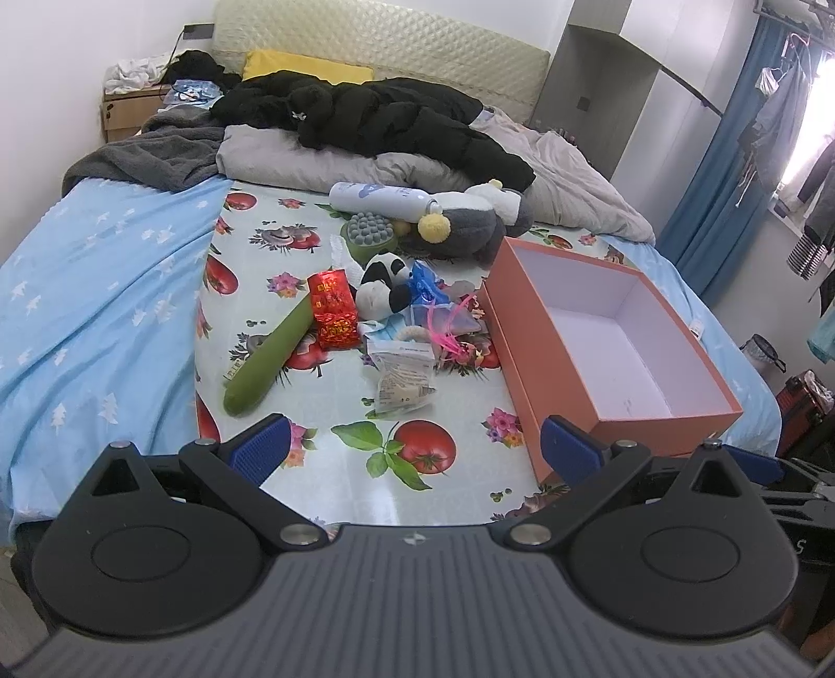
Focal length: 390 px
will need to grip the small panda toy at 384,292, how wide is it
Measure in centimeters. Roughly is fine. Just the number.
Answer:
7
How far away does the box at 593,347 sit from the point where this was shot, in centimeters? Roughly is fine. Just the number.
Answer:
62
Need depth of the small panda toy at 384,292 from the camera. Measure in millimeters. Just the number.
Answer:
512
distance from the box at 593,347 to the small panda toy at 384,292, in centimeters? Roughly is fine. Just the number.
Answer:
37
